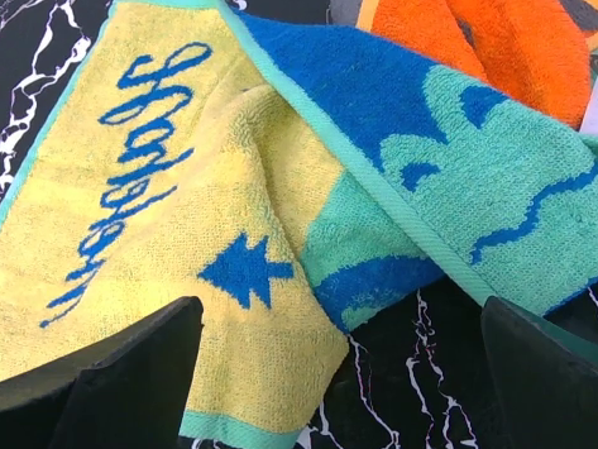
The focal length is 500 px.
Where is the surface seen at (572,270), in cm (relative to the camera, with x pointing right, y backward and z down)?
(9.6, -16.5, 1.6)

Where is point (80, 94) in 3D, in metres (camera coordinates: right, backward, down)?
(-0.125, -0.299, -0.075)

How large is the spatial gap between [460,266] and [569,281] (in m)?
0.040

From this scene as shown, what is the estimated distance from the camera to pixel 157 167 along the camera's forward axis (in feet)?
0.864

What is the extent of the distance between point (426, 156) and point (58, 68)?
0.248m

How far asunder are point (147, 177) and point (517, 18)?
188 millimetres

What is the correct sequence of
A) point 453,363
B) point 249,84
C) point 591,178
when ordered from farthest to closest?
point 249,84, point 453,363, point 591,178

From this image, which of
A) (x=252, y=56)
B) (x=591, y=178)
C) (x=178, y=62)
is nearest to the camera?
(x=591, y=178)

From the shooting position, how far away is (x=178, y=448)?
19.9 cm

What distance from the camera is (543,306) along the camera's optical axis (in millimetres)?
165

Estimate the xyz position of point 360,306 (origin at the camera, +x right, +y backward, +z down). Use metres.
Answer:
(0.024, -0.190, 0.032)

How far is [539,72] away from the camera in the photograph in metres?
0.196

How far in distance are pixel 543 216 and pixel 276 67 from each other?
12.8 cm

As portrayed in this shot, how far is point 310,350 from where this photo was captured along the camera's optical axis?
179mm

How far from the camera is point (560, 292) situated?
165mm

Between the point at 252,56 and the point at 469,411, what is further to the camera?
the point at 252,56

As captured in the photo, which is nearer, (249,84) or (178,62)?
(249,84)

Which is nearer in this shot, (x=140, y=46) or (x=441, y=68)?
(x=441, y=68)

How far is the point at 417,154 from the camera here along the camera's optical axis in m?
0.177

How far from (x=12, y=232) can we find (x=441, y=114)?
0.719 ft

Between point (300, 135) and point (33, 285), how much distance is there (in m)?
0.147

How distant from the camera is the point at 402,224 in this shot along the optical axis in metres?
0.171

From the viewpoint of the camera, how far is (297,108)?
202 millimetres
